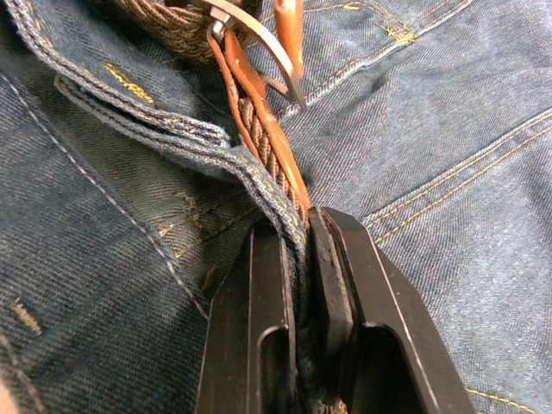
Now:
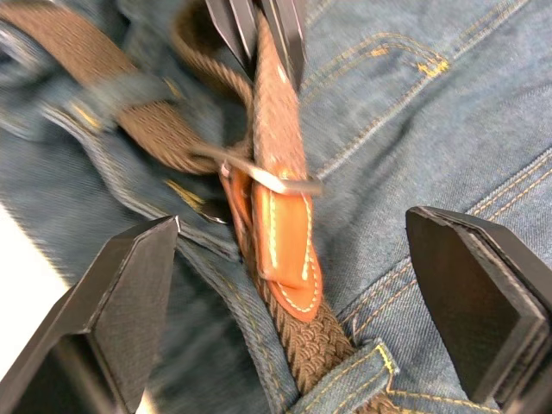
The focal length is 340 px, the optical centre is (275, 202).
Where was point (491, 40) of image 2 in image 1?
[454, 25]
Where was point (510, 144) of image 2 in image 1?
[469, 126]
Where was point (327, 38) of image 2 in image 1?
out of view
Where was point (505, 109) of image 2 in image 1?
[467, 91]
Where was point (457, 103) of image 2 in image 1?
[424, 74]
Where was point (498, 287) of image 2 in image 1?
on the gripper
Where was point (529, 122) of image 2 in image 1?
[487, 107]
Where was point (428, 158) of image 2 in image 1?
[397, 120]
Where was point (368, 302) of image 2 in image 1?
hidden
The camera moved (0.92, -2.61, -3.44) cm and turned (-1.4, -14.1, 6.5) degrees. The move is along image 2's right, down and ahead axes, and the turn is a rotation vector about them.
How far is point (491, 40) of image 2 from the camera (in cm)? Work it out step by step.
Match in image 1: (454, 25)
Lens distortion: small
Without the rotation = (454, 25) rotated by (1.4, 14.1, -6.5) degrees = (555, -47)
Disparity in y = -47 - 40 = -87 px
Pixels from centre = -47 - 202 = -249 px
Depth = (focal length * move down - pixels from centre * move ahead) / disparity = (340 * (-2.61) - (-249) * (-3.44)) / (-87) = (-887.4 - 856.56) / (-87) = -1743.96 / (-87) = 20.0 cm
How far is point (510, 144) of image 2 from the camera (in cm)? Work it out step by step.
Match in image 1: (469, 126)
Lens distortion: small
Without the rotation = (469, 126) rotated by (1.4, 14.1, -6.5) degrees = (589, 70)
Disparity in x = 589 - 510 = 79 px
Pixels from centre = 589 - 275 = 314 px
Depth = (focal length * move right - pixels from centre * move ahead) / disparity = (340 * 0.92 - 314 * (-3.44)) / 79 = (312.8 - (-1080.16)) / 79 = 1392.96 / 79 = 17.6 cm
